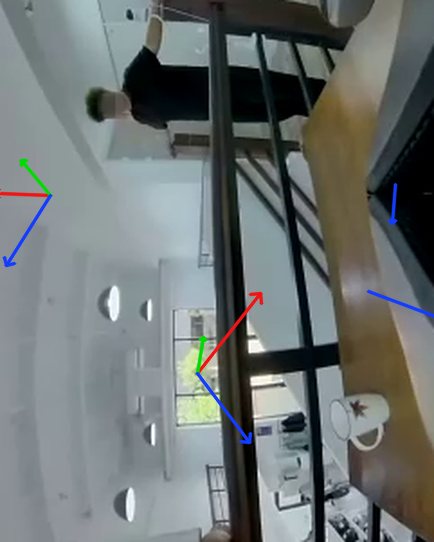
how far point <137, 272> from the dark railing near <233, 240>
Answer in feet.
17 ft
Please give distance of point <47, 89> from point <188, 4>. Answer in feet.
4 ft
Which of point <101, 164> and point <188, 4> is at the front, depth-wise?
Point <188, 4>
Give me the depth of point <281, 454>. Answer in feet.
16 ft
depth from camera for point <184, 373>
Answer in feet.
18 ft
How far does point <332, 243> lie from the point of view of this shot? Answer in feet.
2 ft
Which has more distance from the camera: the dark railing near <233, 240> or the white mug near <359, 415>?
The dark railing
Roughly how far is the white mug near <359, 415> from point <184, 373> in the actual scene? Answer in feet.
18 ft
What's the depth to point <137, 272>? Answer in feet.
18 ft
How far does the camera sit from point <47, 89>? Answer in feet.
5 ft
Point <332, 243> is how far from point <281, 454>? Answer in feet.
19 ft
